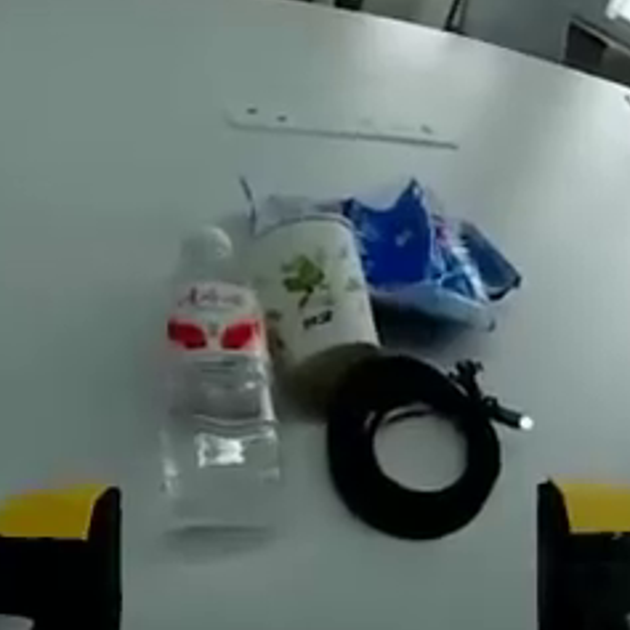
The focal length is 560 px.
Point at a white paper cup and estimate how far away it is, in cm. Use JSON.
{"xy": [304, 261], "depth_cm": 30.7}
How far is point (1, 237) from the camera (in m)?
0.332
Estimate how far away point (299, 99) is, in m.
0.651
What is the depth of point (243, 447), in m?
0.247
